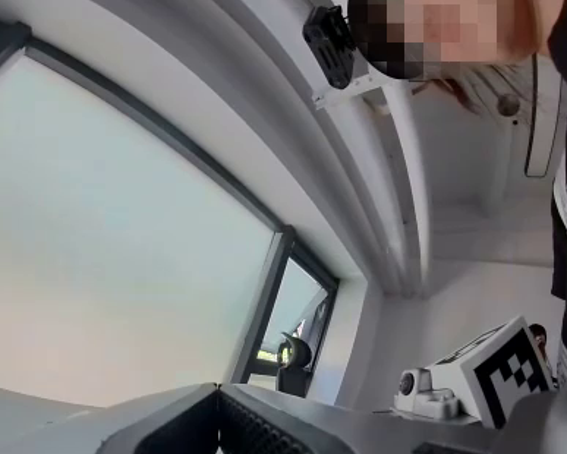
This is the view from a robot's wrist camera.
**Question:** Of point (x=302, y=145) and point (x=188, y=189), which is a longer way from the camera? Tell me briefly.
**Answer:** The farther one is point (x=302, y=145).

**Question:** Compute the depth of point (x=276, y=277) in camera coordinates. Tell me briefly.
**Answer:** 124.7 cm, roughly.

**Question:** camera to point (x=415, y=229) distance pls
Tell me briefly.
**Answer:** Estimated at 158.7 cm.

